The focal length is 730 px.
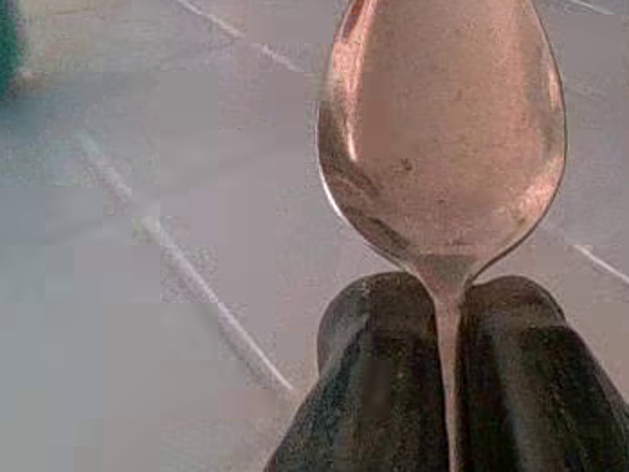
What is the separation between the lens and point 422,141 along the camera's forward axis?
11.9 cm

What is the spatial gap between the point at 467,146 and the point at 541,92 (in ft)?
0.055

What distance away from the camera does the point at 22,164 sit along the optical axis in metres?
0.261

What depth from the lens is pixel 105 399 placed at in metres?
0.169

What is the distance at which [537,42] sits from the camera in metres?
0.124

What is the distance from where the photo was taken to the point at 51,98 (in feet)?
1.004

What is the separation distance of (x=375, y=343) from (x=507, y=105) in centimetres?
6.1

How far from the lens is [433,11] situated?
0.408 feet

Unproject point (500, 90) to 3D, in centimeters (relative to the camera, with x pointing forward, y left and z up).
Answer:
(12.1, -3.1, 2.4)

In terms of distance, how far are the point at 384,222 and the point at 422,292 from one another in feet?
0.077

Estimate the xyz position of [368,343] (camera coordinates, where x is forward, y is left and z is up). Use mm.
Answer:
(76, -6, -11)

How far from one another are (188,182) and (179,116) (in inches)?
2.08

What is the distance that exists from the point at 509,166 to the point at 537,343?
51mm

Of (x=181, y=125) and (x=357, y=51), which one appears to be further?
(x=181, y=125)

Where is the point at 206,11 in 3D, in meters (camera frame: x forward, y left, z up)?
(0.403, 0.057, 0.120)

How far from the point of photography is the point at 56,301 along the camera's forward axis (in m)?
0.199

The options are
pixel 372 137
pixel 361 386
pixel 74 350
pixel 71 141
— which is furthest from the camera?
pixel 71 141

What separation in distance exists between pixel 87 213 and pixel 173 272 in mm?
44

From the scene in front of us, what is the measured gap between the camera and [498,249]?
11.6 cm

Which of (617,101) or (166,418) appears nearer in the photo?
(166,418)

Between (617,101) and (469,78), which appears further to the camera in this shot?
(617,101)

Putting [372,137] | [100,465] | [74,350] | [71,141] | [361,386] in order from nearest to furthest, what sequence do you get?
[361,386] < [372,137] < [100,465] < [74,350] < [71,141]

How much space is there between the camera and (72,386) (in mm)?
173
